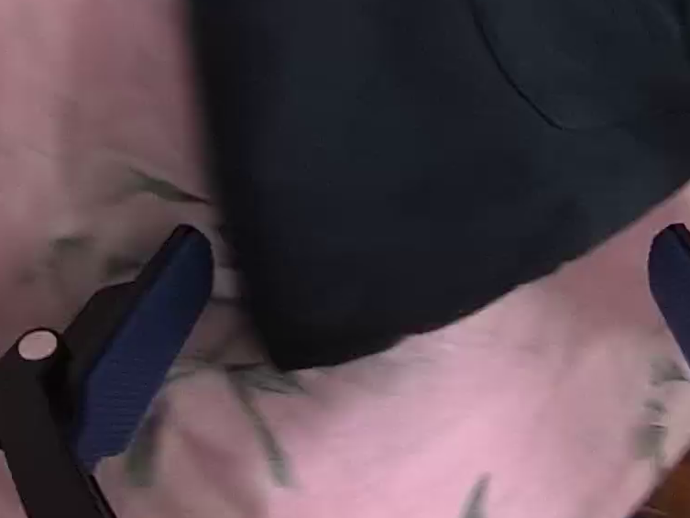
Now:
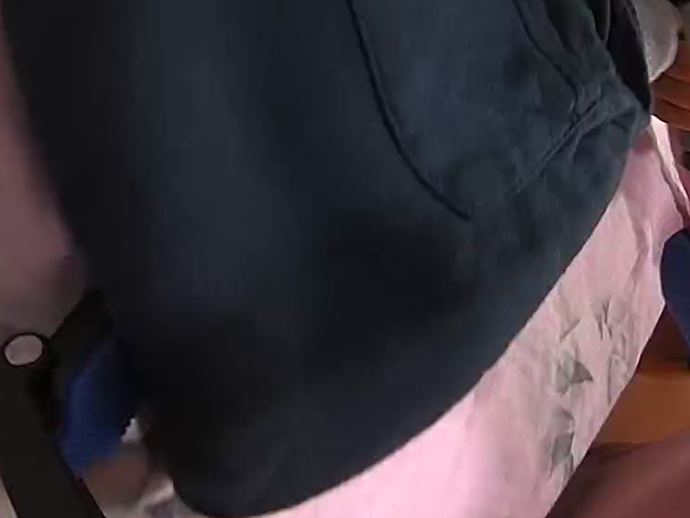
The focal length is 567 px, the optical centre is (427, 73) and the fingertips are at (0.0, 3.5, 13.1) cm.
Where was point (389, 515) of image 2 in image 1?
[464, 450]
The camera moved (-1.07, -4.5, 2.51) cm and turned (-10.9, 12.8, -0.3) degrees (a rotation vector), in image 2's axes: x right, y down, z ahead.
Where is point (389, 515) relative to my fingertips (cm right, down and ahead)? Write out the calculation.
In image 1: (464, 450)
Lens distortion: too large to triangulate
Depth by eye ≈ 12.0 cm
Right of the camera ≈ -1.0 cm
Down from the camera ≈ 12.1 cm
From the fingertips = (right, down, depth) − fingertips = (-1.0, 12.1, 12.0) − (0.0, 3.5, 13.1) = (-1.0, 8.6, -1.1) cm
Is that point where the fingertips would close? no
